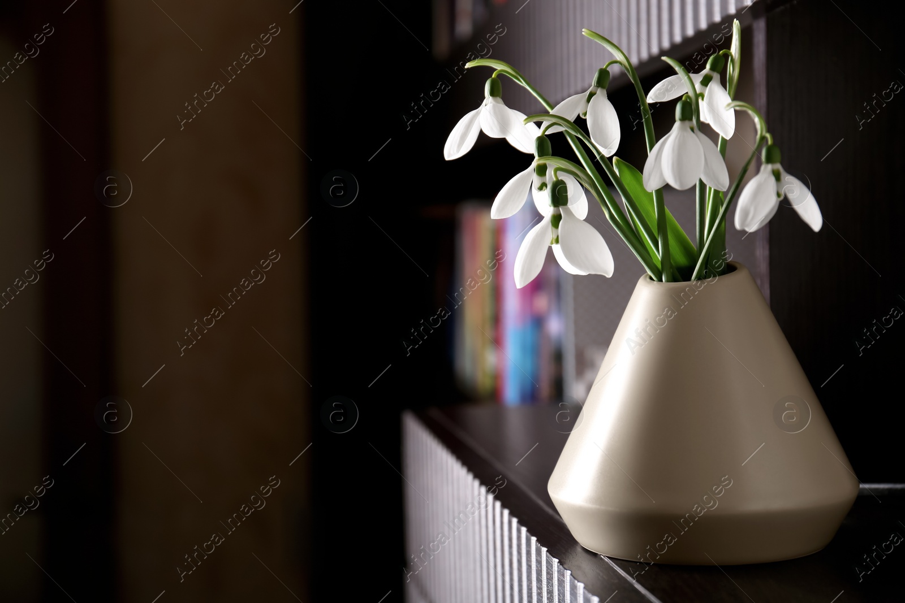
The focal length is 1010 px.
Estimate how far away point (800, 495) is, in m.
0.351
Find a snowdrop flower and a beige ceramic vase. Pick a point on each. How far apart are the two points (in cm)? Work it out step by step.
Snowdrop flower: pixel (563, 242), depth ≈ 35.9 cm
Beige ceramic vase: pixel (702, 436), depth ≈ 35.8 cm
Difference in the image plane ≈ 8.5 cm
Depth difference = 35.9 - 35.8 = 0.1 cm
Distance = sqrt(difference in the image plane^2 + depth difference^2) = sqrt(8.5^2 + 0.1^2) = 8.5 cm
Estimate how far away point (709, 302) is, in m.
0.371
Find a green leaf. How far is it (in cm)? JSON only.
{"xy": [649, 214], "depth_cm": 40.5}
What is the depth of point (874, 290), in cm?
44.9
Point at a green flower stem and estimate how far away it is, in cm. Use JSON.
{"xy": [648, 139], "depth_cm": 38.6}
